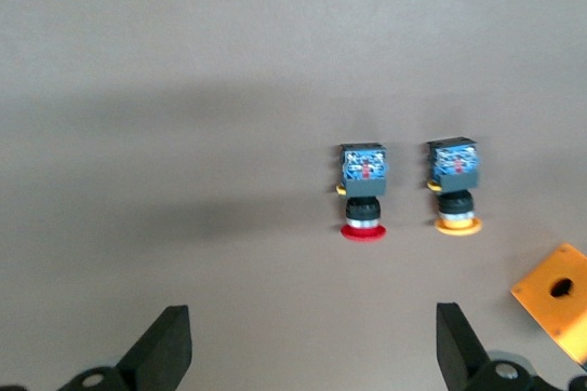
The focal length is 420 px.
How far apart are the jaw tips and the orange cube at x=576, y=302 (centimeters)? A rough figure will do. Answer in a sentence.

From the end effector fingertips to the orange cube at x=576, y=302 it is 28 centimeters.

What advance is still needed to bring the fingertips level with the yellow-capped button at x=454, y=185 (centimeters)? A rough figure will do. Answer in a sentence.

Counting only the direction the gripper points, the yellow-capped button at x=454, y=185 is ahead of the jaw tips by 18 centimeters.

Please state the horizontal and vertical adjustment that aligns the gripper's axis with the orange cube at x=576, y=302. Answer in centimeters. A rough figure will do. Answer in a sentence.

Aligning the claw with the orange cube at x=576, y=302 in the tool frame takes 21 centimeters to the right and 8 centimeters down.

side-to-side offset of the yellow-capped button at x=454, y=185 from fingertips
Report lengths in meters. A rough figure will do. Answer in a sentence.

The lateral move that lines the hand up with the yellow-capped button at x=454, y=185 is 0.10 meters to the right.

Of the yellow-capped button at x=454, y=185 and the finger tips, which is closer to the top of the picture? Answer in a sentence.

The yellow-capped button at x=454, y=185 is closer to the top edge than the finger tips.

